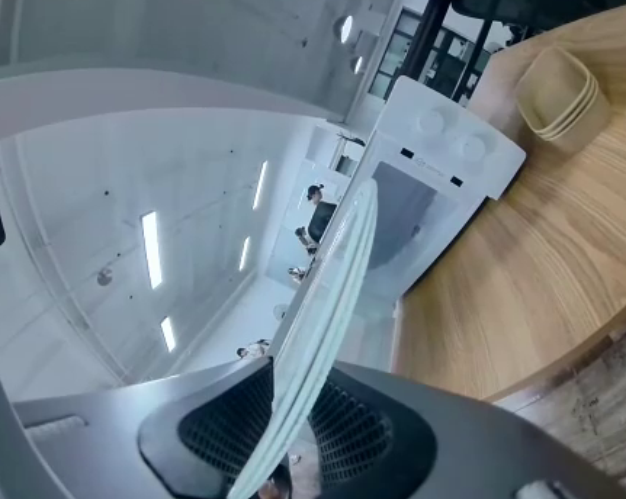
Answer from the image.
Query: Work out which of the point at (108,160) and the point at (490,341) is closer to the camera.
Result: The point at (490,341)
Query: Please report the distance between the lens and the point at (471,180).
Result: 33 centimeters
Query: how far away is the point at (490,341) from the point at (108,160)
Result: 335 centimeters
